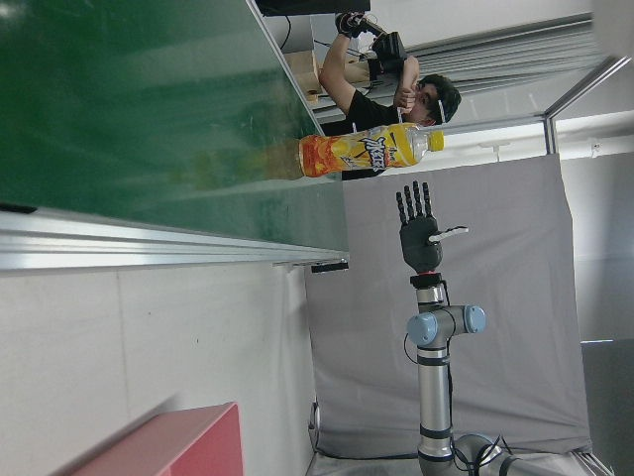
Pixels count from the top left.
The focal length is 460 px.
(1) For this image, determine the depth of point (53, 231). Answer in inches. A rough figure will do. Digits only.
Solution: 6
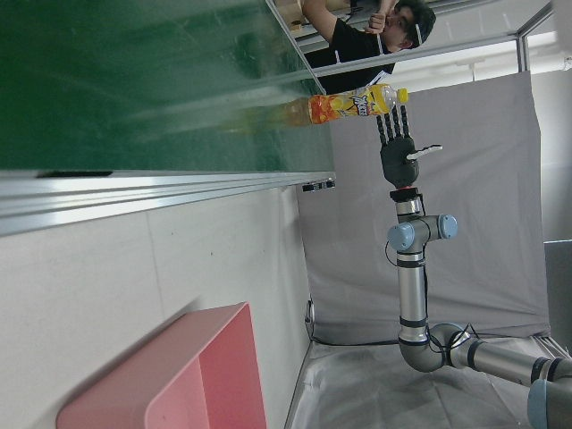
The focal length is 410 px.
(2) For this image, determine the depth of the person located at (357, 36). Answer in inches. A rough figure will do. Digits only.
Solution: 71
